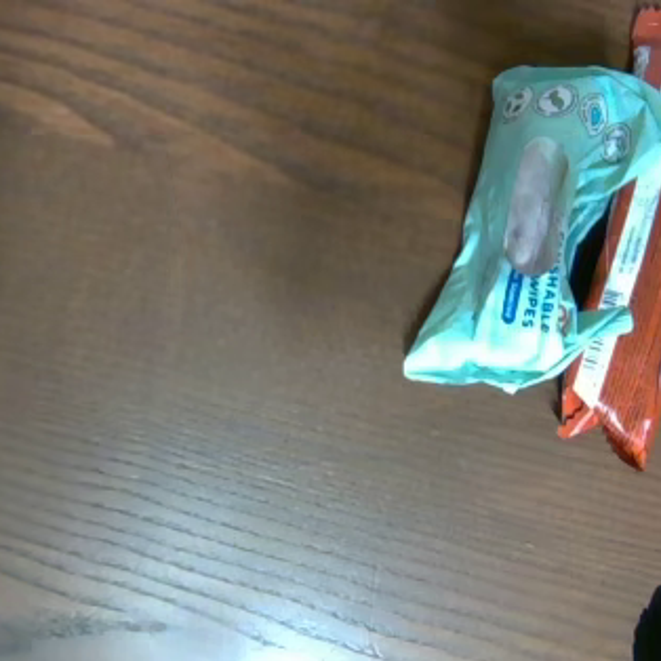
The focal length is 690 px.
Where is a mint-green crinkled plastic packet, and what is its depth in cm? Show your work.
Location: (584, 129)
Endpoints: (504, 388), (604, 70)
Size in the image = √((604 − 504)² + (388 − 70)²) = 333 px
Physical size ≈ 10.9 cm
Depth = focal length × physical size / size in the image = 690 × 10.9 / 333 = 22.6 cm
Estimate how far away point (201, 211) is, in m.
0.266
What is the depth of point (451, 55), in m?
0.262
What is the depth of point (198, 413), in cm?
27.0
